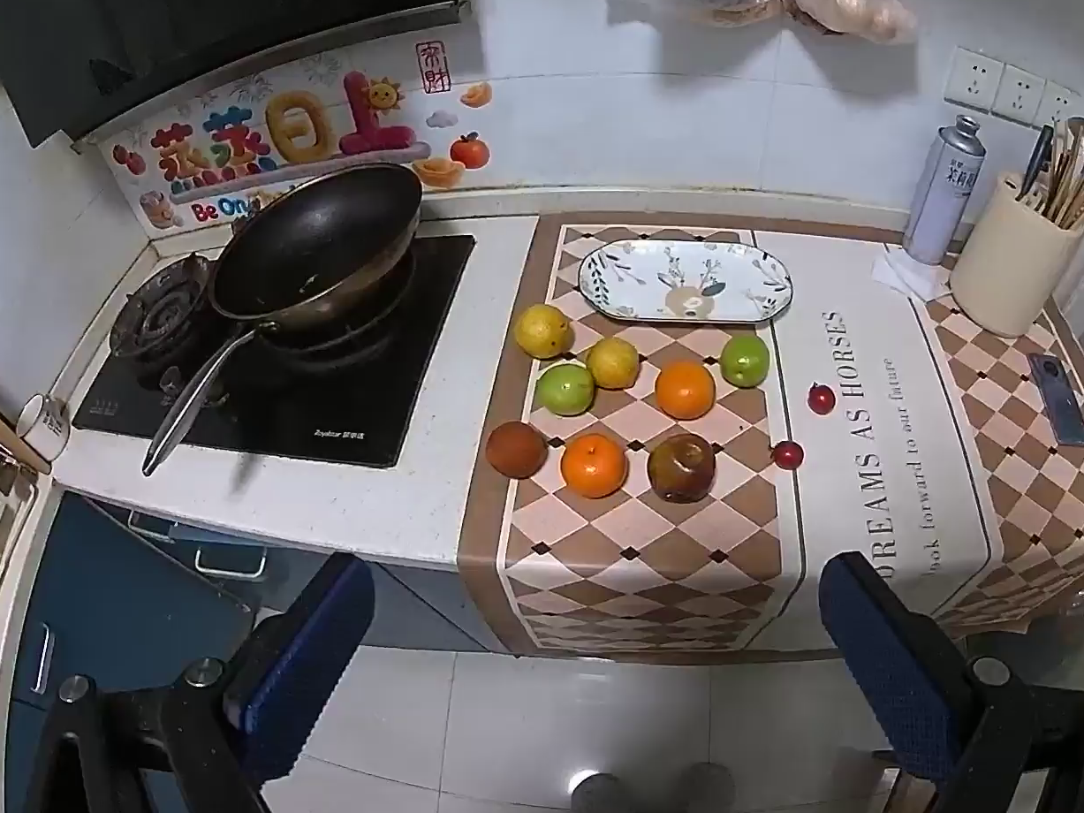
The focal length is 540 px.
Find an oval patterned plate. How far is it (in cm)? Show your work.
Location: (657, 281)
Edge pixels: (578, 279), (790, 282)
Apparent size = √((790 - 578)² + (282 - 279)²) = 212 px
Actual size ≈ 28.2 cm
Depth = focal length × actual size / apparent size = 540 × 28.2 / 212 = 71.8 cm
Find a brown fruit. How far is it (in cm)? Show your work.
Location: (514, 449)
Edge pixels: (490, 433), (541, 467)
Apparent size = √((541 - 490)² + (467 - 433)²) = 61 px
Actual size ≈ 6.0 cm
Depth = focal length × actual size / apparent size = 540 × 6.0 / 61 = 53.1 cm
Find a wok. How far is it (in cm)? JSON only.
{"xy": [318, 249], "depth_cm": 70.0}
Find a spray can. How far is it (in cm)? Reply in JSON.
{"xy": [956, 157], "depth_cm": 58.0}
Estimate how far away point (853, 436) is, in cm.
55.5
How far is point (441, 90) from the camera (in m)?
0.669
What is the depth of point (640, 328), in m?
0.665
